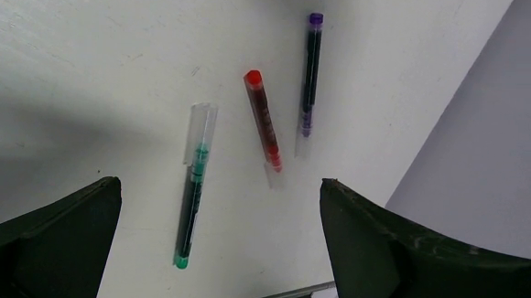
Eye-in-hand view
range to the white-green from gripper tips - 0.105 m
